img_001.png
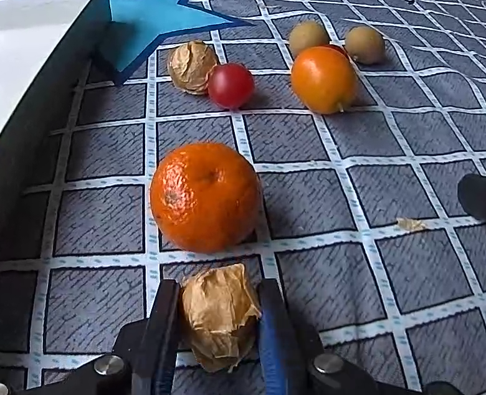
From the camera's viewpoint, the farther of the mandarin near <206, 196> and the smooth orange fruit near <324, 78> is the smooth orange fruit.
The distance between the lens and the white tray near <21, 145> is 145 millimeters.
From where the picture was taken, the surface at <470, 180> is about 155 millimeters away.
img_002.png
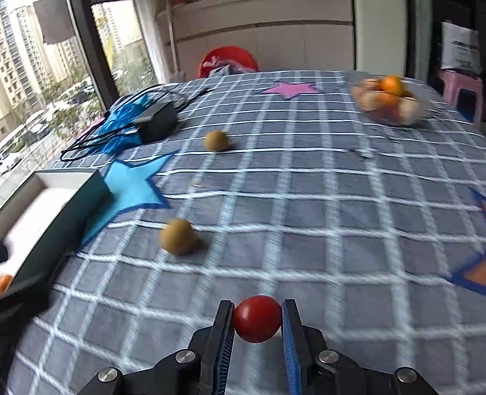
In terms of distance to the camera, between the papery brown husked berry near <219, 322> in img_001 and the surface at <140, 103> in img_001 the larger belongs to the surface at <140, 103> in img_001.
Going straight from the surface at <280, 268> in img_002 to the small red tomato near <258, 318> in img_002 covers 63 millimeters.
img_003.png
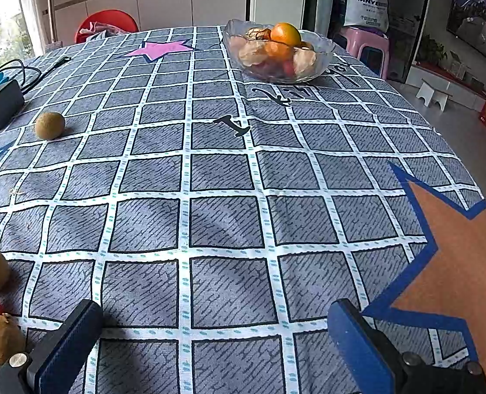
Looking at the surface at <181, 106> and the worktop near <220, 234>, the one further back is the surface at <181, 106>.
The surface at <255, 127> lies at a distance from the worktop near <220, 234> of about 101 millimeters.
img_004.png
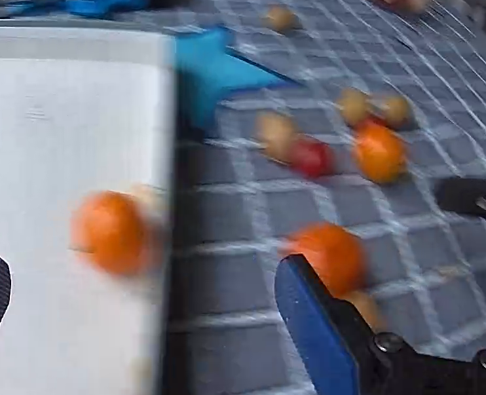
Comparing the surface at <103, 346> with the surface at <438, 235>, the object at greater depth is the surface at <438, 235>.
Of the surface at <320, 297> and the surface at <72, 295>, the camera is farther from the surface at <72, 295>.
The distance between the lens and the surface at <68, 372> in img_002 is 121 millimeters.
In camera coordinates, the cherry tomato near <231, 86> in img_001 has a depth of 182 millimeters.
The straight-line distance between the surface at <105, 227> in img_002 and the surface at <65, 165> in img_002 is 263 millimeters.
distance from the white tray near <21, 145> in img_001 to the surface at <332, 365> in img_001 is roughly 147 millimeters
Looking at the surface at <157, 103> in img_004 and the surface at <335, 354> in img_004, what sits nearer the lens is the surface at <335, 354> in img_004.
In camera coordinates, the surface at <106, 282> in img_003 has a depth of 109 millimeters.
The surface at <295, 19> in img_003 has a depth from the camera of 1159 millimeters.
